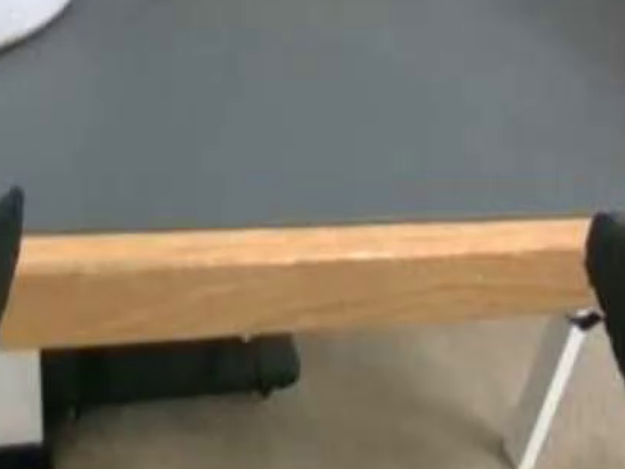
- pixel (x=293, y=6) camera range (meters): 0.396
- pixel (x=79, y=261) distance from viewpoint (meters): 0.236
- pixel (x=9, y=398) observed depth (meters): 1.045
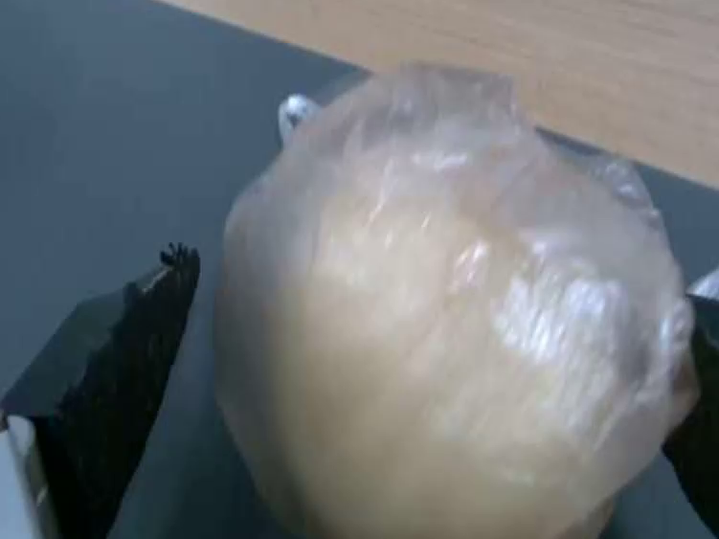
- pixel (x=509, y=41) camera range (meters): 0.223
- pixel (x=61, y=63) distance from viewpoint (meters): 0.188
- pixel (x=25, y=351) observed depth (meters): 0.118
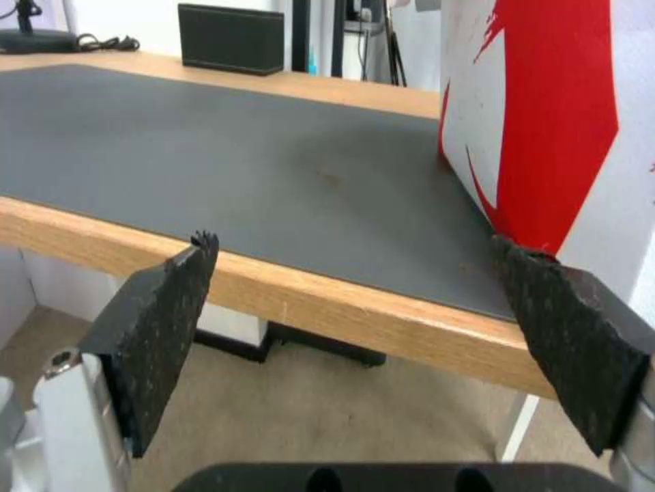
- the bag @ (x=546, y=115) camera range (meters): 0.163
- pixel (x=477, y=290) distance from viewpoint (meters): 0.220
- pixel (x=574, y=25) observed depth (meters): 0.144
